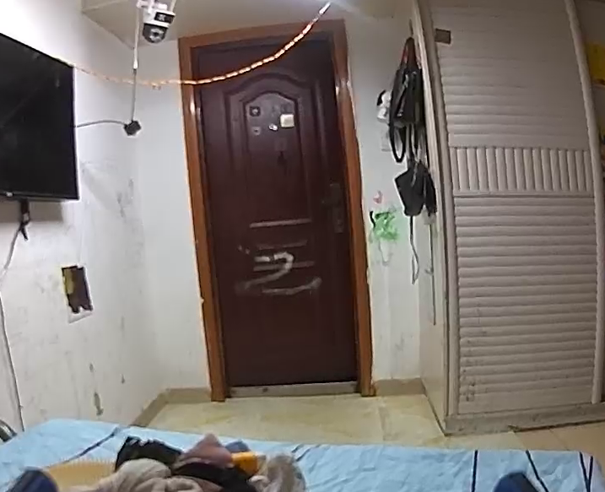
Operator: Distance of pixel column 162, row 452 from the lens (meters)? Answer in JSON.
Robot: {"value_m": 0.34}
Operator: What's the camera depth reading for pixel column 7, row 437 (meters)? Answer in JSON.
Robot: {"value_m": 0.59}
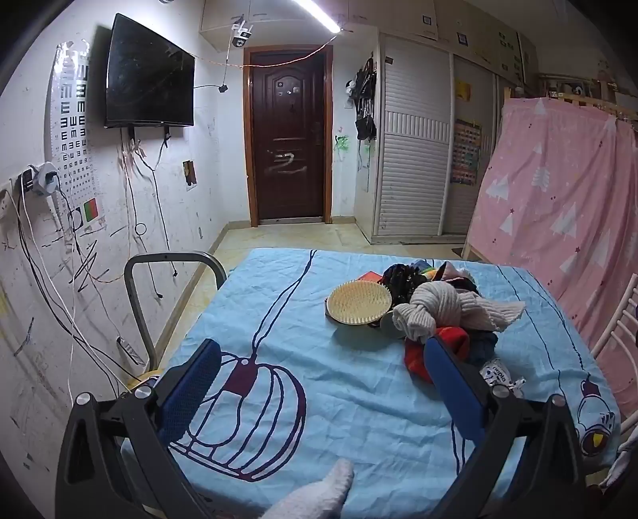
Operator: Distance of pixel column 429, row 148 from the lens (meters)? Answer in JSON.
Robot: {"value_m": 1.82}
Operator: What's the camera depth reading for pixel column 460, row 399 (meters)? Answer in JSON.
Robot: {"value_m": 0.07}
